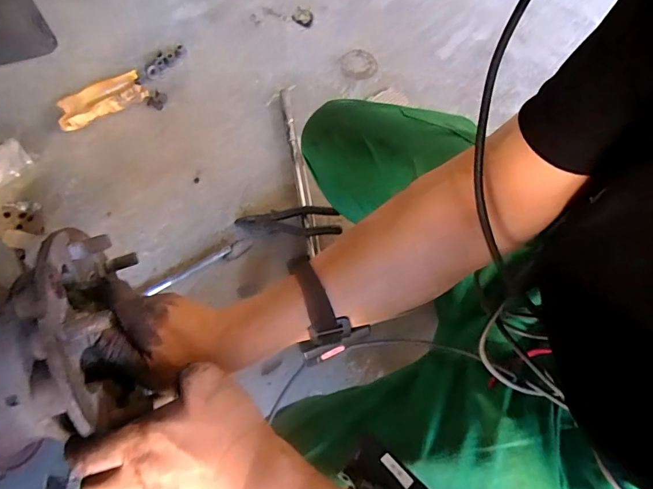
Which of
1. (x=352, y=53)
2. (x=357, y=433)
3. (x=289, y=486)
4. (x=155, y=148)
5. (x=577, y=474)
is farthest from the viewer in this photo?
(x=352, y=53)

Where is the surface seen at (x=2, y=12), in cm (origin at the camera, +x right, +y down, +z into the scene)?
(-42.8, -30.6, 50.4)

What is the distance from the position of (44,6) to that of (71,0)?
0.063m

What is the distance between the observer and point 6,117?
34.26 inches

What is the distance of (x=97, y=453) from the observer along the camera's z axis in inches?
10.80

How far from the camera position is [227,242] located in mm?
755

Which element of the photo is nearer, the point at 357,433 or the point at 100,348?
the point at 100,348

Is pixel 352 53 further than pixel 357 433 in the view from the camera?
Yes

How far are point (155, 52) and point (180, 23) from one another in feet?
0.323

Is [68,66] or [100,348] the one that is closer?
[100,348]

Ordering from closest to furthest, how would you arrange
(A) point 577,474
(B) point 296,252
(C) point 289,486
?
(C) point 289,486 → (A) point 577,474 → (B) point 296,252

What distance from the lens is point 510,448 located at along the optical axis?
0.373m

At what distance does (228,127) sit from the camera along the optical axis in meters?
0.852

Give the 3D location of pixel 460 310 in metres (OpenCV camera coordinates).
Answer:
(0.145, 0.071, 0.471)

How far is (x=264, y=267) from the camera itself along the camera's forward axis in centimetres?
72.6

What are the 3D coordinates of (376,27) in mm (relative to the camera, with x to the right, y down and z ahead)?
(119, -527, 991)

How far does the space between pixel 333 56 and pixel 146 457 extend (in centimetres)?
89.8

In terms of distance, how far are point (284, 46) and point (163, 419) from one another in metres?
0.890

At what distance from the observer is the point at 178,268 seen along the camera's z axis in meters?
0.732

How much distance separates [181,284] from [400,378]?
0.421 meters

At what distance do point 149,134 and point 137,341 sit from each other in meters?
0.635

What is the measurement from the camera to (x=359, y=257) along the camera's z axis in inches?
13.24

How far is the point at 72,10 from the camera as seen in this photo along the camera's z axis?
3.152 feet
